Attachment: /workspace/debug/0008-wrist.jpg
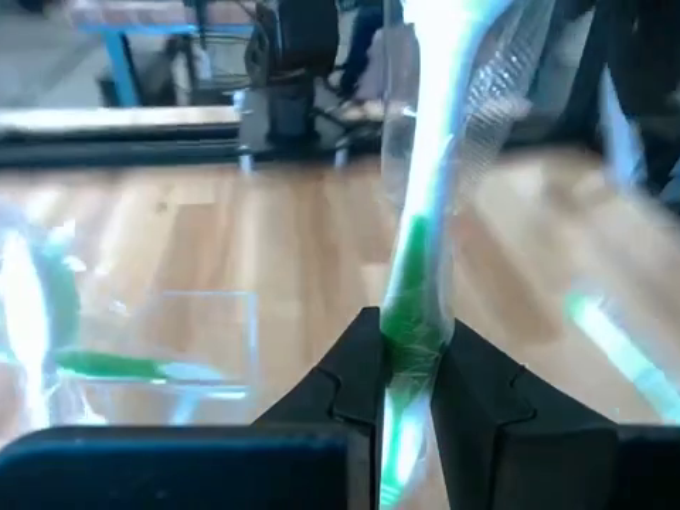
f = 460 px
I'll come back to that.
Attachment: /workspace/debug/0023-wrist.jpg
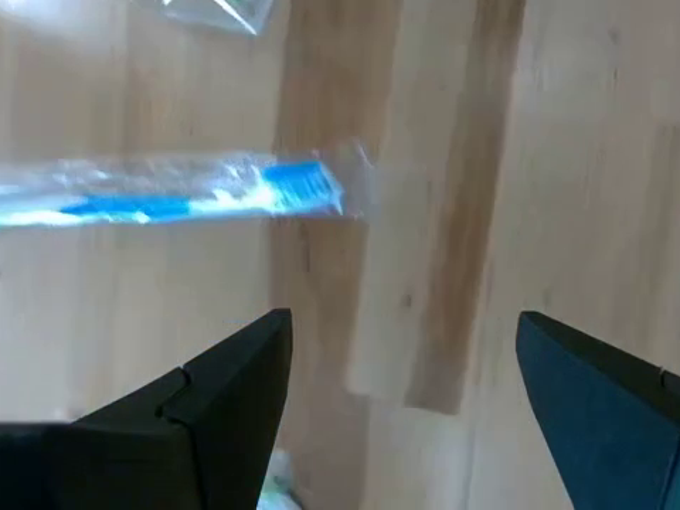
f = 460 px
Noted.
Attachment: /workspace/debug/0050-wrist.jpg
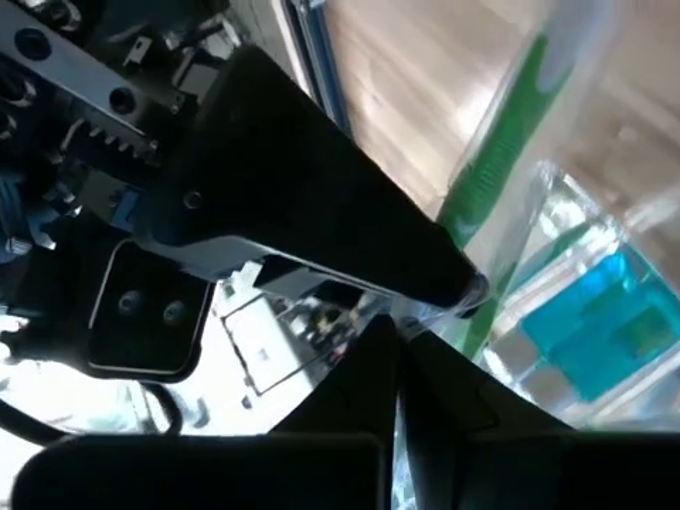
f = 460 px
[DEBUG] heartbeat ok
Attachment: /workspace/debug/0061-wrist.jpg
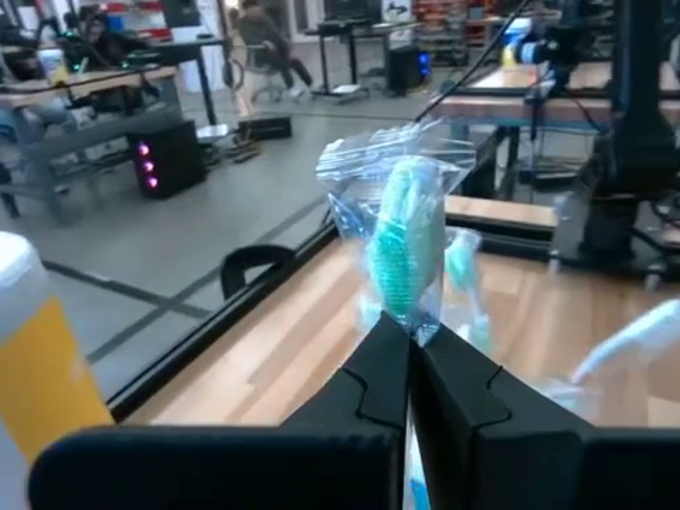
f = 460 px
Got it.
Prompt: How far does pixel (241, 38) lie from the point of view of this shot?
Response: 485.2 cm

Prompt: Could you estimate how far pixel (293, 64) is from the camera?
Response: 515.5 cm

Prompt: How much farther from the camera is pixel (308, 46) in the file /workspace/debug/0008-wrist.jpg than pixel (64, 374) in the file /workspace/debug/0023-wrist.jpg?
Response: 23.5 cm

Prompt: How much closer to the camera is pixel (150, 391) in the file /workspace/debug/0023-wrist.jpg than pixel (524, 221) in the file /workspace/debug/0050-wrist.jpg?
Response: 22.5 cm

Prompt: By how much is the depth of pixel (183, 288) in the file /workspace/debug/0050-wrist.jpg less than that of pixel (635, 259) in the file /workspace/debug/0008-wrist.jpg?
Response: 23.7 cm

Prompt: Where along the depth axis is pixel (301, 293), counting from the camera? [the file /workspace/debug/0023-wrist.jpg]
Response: 19.2 cm

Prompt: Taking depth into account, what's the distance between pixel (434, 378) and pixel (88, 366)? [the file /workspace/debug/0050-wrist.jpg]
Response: 11.4 cm

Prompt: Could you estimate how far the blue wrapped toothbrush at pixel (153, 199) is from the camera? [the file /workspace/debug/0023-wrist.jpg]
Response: 20.4 cm

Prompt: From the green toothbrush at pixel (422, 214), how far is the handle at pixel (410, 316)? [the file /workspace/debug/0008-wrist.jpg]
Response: 2.0 cm

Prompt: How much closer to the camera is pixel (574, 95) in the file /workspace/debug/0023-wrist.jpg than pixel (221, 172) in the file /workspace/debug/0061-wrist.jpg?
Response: 383.3 cm

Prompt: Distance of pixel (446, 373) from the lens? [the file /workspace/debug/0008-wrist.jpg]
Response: 8.3 cm

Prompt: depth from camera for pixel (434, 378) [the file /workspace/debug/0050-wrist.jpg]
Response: 7.5 cm

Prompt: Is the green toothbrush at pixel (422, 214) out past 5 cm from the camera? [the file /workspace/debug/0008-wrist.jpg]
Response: Yes

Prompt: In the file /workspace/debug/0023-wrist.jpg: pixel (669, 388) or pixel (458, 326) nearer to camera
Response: Pixel (669, 388)

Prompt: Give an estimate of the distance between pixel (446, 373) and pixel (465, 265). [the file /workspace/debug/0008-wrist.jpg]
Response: 32.6 cm

